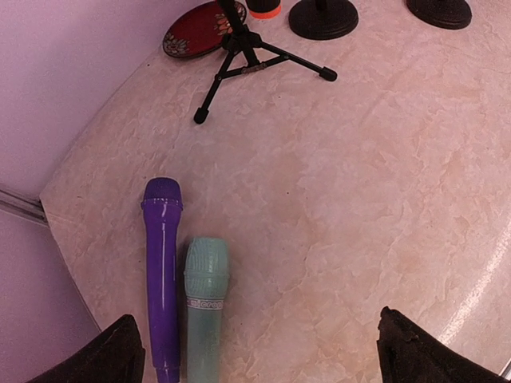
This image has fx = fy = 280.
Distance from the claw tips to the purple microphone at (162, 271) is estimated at 21.0 centimeters.
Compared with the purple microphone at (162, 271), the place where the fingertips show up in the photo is lower.
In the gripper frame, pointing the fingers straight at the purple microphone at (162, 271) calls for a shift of 9.8 centimeters left and 11.0 centimeters down.
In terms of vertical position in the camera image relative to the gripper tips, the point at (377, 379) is further down.
